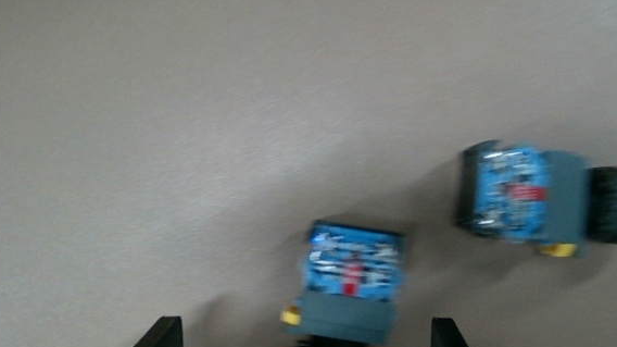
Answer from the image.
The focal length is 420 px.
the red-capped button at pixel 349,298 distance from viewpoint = 14.8 cm
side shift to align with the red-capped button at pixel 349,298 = 1.5 cm right
